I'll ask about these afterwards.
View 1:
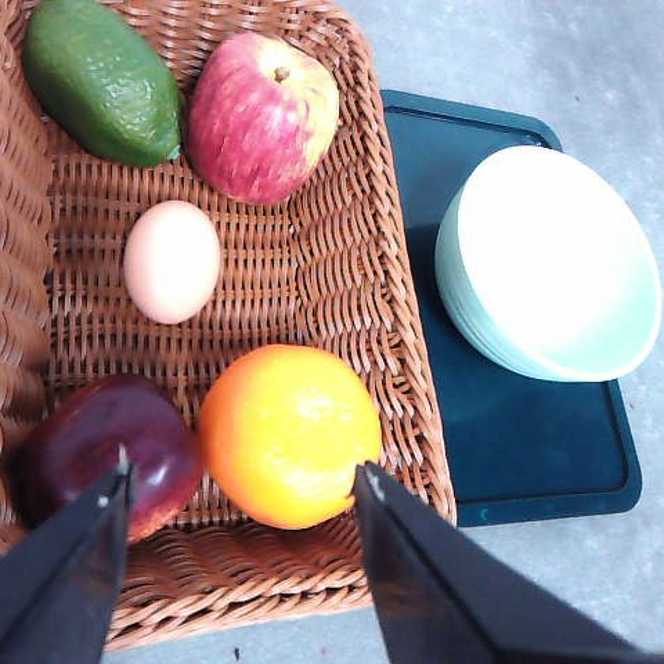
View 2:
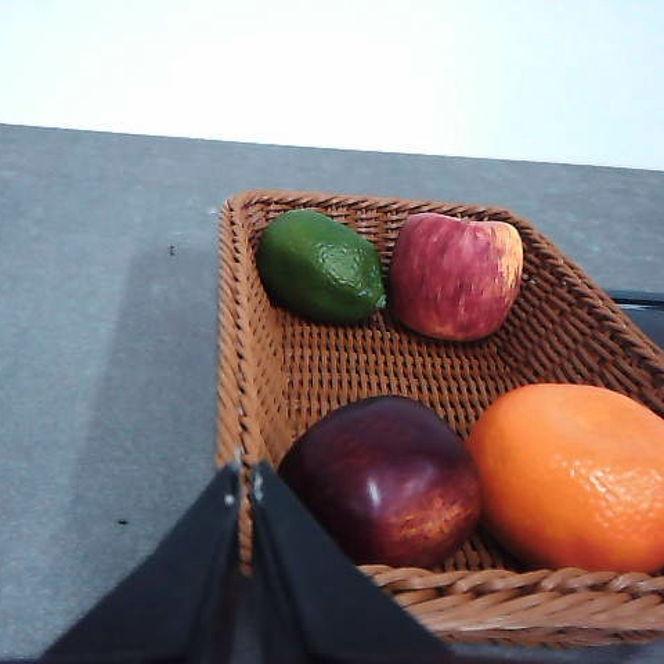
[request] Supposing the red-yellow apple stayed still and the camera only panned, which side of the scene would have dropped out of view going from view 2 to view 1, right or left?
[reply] left
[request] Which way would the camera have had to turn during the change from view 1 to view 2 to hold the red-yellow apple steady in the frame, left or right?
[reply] right
